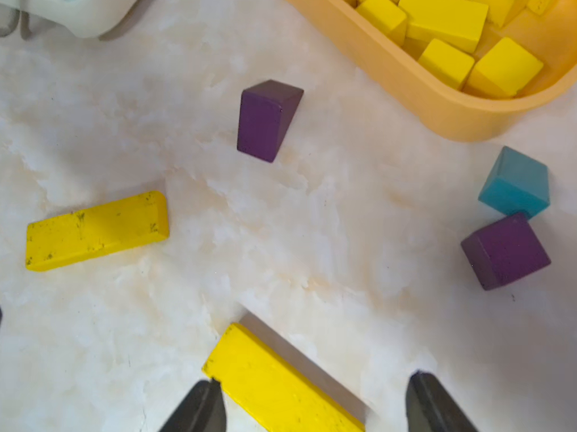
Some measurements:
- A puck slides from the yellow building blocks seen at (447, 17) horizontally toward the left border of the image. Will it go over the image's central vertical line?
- yes
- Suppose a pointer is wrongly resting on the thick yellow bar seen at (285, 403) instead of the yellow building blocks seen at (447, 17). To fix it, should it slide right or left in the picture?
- right
